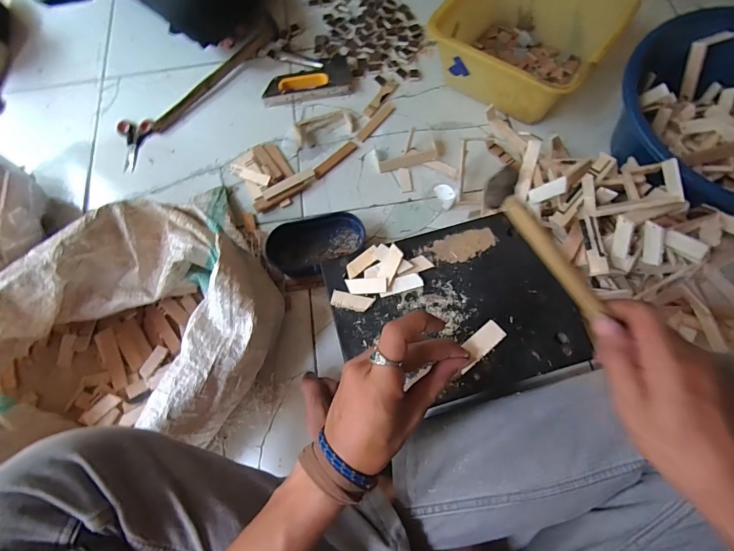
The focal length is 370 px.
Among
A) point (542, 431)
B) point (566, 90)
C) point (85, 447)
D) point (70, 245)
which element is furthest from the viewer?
point (566, 90)

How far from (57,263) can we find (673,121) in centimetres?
86.6

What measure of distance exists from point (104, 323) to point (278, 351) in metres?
0.28

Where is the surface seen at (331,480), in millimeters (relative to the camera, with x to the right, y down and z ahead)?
(-26, 154, 280)

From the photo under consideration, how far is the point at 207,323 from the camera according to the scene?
0.47 meters

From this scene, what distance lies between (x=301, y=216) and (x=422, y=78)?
36.4cm

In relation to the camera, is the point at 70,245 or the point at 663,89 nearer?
the point at 70,245

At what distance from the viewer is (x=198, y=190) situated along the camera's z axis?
0.68m

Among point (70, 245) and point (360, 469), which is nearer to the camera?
point (360, 469)

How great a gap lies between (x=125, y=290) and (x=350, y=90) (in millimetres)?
522

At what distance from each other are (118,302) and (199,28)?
1.572ft

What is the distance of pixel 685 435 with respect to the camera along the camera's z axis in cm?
23.3

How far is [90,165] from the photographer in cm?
69.9

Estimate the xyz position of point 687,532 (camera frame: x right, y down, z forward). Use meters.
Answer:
(0.269, 0.215, 0.311)

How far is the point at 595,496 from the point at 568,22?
30.06 inches

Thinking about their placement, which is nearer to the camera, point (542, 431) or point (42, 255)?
point (542, 431)

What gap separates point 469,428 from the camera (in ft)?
1.35

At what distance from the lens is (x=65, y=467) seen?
0.28m

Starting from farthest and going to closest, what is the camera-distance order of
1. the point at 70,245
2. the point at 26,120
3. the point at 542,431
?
the point at 26,120 → the point at 70,245 → the point at 542,431

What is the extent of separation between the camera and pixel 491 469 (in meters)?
0.38

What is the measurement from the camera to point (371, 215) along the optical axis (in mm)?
637

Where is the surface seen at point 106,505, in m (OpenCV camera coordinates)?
(-0.193, 0.170, 0.275)

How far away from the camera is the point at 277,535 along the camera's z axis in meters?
0.27
